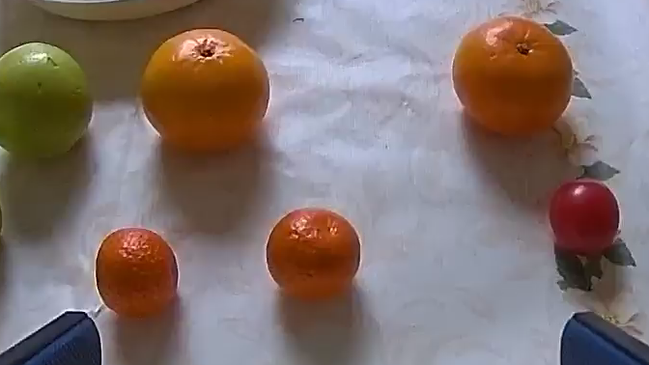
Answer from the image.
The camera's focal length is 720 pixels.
In photo terms, if a rope tied to the mandarins @ [135, 272] is pulled leftwards, does the mandarins @ [135, 272] move away from the centre or toward the centre?
away from the centre
If the image were mistakenly rotated 180 degrees, which side of centre would the mandarins @ [135, 272] land on, left or right?
right
